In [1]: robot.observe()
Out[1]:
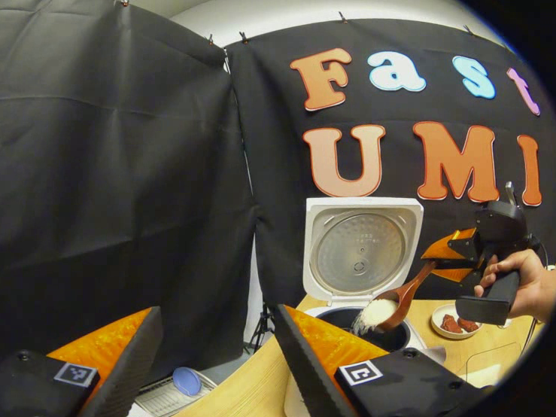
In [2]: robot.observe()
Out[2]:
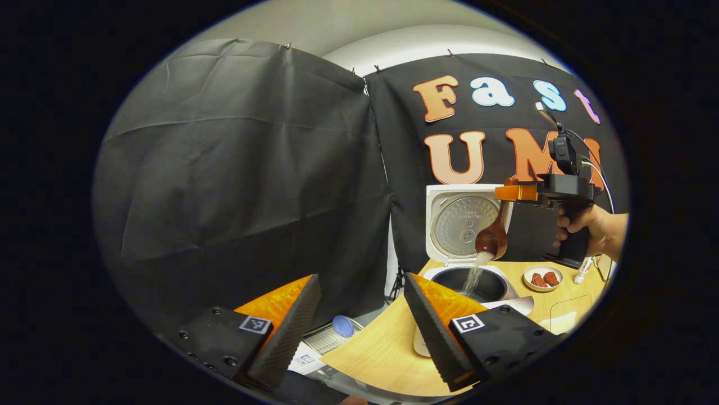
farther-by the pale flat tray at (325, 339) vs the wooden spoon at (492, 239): 25.7 inches.
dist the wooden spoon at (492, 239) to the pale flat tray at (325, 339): 50.2 inches.
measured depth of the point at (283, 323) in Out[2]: 2.8 inches.
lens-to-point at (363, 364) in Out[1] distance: 2.9 inches.
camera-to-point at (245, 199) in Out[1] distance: 42.9 inches.
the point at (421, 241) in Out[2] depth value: 43.0 inches.
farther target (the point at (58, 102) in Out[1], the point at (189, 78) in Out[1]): The point at (189, 78) in Out[1].
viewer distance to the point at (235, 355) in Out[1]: 46.4 inches.
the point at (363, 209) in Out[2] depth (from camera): 37.7 inches.
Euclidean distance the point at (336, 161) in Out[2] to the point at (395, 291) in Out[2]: 46.2 inches.
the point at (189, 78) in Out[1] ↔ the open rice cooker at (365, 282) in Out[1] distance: 39.4 inches.
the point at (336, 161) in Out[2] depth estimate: 31.1 inches.
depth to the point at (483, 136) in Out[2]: 26.5 inches.
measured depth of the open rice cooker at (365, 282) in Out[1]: 18.8 inches.
